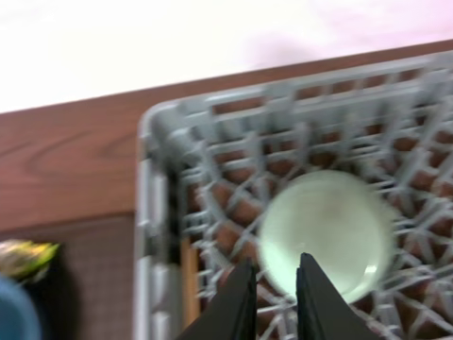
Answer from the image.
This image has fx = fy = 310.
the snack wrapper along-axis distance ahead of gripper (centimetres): 20
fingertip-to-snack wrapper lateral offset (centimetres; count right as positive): -30
